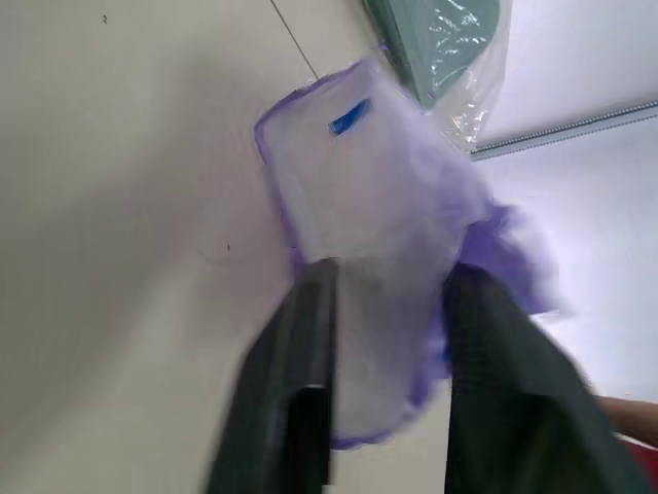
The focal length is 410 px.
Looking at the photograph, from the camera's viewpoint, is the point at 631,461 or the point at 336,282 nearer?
the point at 631,461

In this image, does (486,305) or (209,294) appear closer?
(486,305)

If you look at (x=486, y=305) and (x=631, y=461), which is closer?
(x=631, y=461)

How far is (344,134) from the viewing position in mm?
110

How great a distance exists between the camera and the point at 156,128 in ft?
0.38

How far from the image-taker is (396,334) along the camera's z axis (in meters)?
0.10

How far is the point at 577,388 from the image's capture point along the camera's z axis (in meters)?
0.06

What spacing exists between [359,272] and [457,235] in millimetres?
25

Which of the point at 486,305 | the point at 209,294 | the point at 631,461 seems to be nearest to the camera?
the point at 631,461

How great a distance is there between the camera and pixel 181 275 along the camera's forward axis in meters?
0.11

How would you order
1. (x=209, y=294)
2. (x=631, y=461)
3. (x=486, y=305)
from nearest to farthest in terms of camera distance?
(x=631, y=461) < (x=486, y=305) < (x=209, y=294)

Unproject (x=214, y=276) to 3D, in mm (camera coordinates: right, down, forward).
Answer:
(-33, 9, 121)

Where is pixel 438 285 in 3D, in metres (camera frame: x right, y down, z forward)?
(0.024, 0.008, 0.087)

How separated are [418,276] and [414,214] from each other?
0.01m

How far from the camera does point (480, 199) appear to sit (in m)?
0.10

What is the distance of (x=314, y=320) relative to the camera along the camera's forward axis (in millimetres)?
72

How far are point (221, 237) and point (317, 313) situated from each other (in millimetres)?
64

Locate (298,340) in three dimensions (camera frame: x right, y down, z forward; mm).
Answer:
(-4, 16, 68)

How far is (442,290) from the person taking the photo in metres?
0.08

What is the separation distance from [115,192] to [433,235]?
77 mm

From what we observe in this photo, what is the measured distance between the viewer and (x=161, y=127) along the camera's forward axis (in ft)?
0.38

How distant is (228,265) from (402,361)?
2.46 inches
